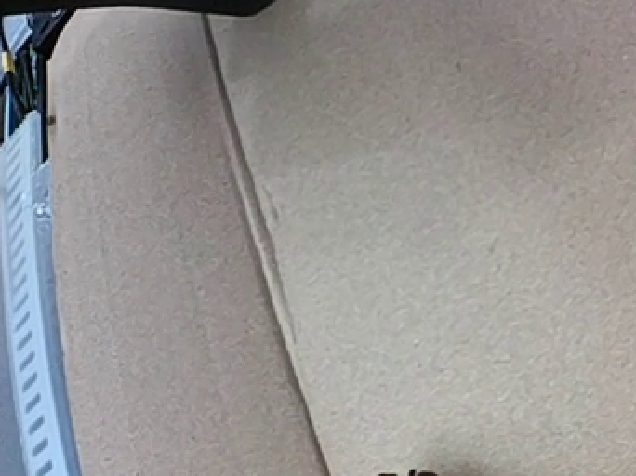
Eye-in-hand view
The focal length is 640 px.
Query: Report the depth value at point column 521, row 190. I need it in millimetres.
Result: 98 mm.
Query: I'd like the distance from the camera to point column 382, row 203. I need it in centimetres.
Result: 11.6 cm.
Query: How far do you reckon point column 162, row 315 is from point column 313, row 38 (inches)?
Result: 2.8 in.
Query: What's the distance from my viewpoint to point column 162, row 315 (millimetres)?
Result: 144 mm.
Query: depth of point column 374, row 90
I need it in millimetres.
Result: 123 mm.
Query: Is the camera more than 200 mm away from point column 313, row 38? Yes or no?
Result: No.
